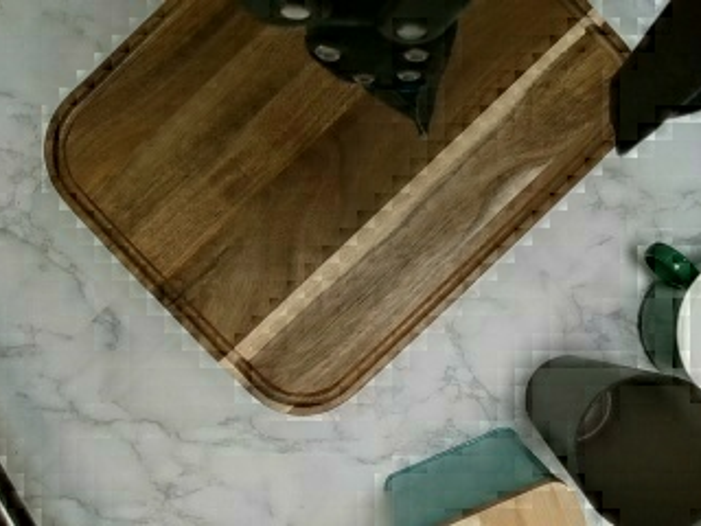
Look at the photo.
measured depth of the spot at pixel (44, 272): 54.5 cm
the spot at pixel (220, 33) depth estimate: 52.6 cm
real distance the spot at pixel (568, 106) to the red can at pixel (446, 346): can't see any red can
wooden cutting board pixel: (325, 207)
